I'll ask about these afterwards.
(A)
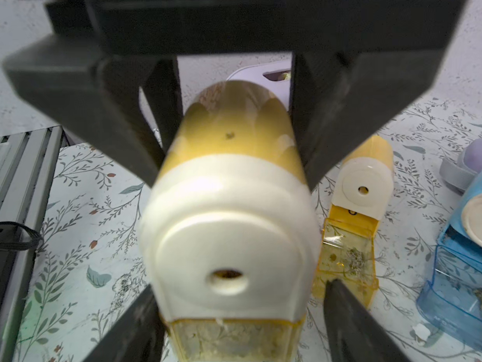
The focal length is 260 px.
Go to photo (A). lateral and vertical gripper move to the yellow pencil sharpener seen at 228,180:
Left 0.004 metres and up 0.058 metres
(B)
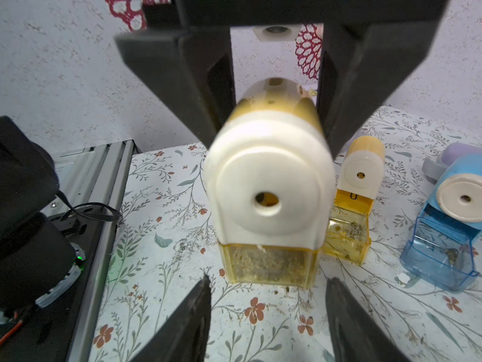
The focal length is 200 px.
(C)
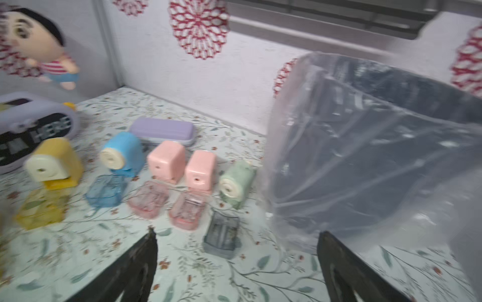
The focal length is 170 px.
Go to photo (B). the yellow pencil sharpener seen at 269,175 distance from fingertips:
0.061 metres
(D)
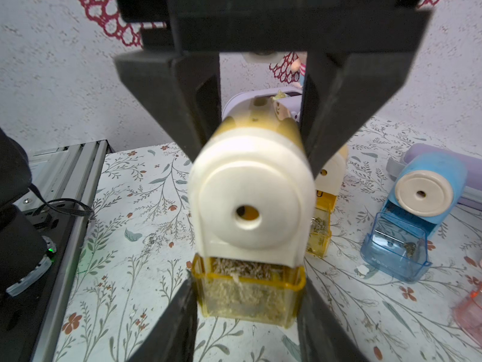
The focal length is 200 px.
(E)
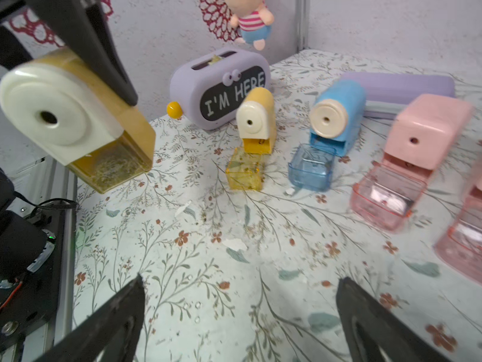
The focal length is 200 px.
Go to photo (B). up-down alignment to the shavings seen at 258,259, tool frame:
Up 0.016 metres
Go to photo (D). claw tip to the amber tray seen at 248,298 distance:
0.005 metres
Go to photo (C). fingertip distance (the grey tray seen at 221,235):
0.261 metres
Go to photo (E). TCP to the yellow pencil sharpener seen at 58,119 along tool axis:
0.054 metres
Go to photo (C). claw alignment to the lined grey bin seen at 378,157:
Right 0.139 metres and up 0.005 metres
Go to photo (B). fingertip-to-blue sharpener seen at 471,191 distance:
0.233 metres
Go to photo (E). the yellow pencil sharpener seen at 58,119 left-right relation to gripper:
Left
